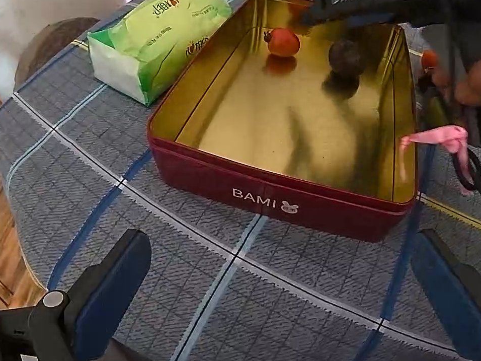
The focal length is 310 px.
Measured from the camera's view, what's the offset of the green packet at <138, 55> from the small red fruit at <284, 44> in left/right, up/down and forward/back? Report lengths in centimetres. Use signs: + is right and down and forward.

[-12.2, 2.7, -7.2]

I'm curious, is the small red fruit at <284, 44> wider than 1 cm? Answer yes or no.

Yes

